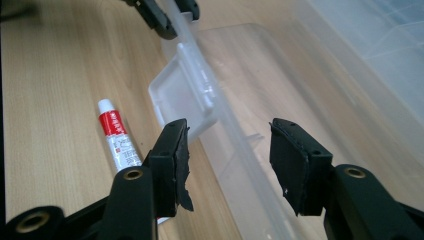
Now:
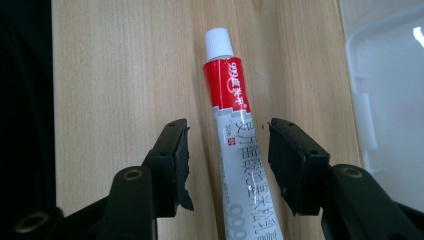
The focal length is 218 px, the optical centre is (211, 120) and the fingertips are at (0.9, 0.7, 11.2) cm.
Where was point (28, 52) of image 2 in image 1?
out of view
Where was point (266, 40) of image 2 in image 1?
[137, 101]
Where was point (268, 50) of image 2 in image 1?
[139, 105]
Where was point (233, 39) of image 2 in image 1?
[117, 104]
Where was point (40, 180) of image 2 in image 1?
out of view
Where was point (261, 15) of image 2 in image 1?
[132, 90]
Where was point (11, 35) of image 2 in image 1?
out of view
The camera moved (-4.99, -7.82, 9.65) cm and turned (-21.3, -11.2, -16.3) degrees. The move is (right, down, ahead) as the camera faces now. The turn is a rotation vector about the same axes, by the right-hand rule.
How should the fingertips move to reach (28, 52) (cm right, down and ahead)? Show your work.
In image 1: out of view, so can't triangulate
Estimated depth ~ 16.2 cm
Right of the camera = (x - centre x) * depth / focal length = (28 - 211) * 16.2 / 218 = -13.6 cm
Down from the camera = (y - centre y) * depth / focal length = (52 - 120) * 16.2 / 218 = -5.1 cm
Offset = (right, down, depth) - fingertips = (-13.6, -5.1, 16.2) - (0.9, 0.7, 11.2) = (-14.5, -5.8, 5.0) cm
Would closing now pinch that exact spot? no
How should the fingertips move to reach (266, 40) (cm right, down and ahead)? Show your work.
In image 1: (137, 101)
Lens distortion: small
With the camera's turn undone = (137, 101) rotated by (21.3, 11.2, 16.3) degrees = (197, 0)
Shift in x = 197 - 266 = -69 px
Pixels from centre = 197 - 211 = -14 px
Depth = (focal length * move right - pixels from centre * move ahead) / shift = (218 * (-4.99) - (-14) * 9.65) / (-69) = (-1087.82 - (-135.1)) / (-69) = -952.72 / (-69) = 13.8 cm
Right of the camera = (x - centre x) * depth / focal length = (266 - 211) * 13.8 / 218 = 3.5 cm
Down from the camera = (y - centre y) * depth / focal length = (40 - 120) * 13.8 / 218 = -5.1 cm
Offset = (right, down, depth) - fingertips = (3.5, -5.1, 13.8) - (0.9, 0.7, 11.2) = (2.6, -5.8, 2.6) cm
Would closing now pinch that exact spot? no
